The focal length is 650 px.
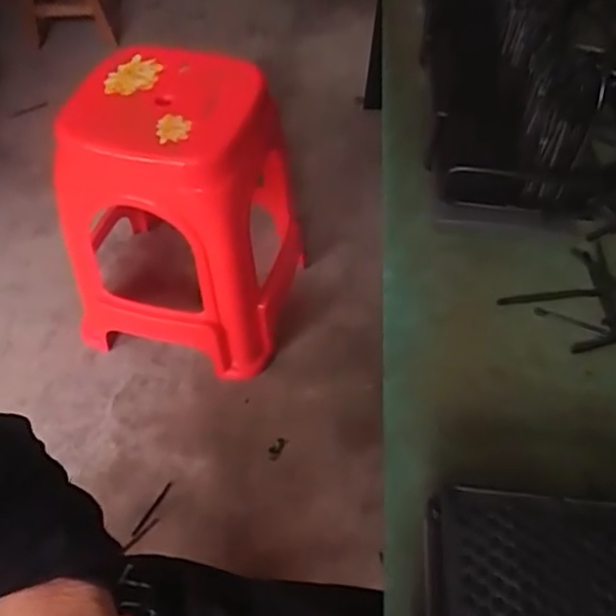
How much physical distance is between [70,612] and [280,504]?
857mm

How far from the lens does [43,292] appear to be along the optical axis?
1.369 meters

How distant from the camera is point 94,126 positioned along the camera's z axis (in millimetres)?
1026

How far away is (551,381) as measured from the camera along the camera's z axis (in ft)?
1.833

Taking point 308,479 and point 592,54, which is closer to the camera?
point 592,54

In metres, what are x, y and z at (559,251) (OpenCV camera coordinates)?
(0.251, -0.057, 0.649)

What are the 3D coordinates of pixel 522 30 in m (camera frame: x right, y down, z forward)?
(0.230, -0.298, 0.698)

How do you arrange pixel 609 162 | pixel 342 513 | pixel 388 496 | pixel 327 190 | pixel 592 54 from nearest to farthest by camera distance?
pixel 388 496
pixel 609 162
pixel 592 54
pixel 342 513
pixel 327 190

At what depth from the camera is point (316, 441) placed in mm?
1194

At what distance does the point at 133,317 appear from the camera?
119.4 cm

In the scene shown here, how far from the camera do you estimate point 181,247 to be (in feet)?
4.922

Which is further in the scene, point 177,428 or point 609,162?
point 177,428

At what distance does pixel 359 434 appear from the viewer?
119.9 centimetres

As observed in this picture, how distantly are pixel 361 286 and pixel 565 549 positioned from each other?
3.437 ft

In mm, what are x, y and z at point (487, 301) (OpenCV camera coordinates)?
(169, -6, 614)

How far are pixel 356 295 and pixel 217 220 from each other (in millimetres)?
461

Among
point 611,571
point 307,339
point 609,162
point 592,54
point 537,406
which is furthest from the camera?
point 307,339

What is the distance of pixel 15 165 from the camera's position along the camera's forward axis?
1.757 m

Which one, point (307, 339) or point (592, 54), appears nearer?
point (592, 54)

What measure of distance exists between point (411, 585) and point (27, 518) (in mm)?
261

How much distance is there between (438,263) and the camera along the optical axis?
648mm

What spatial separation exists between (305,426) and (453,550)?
83.6cm

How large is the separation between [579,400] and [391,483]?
0.608 feet
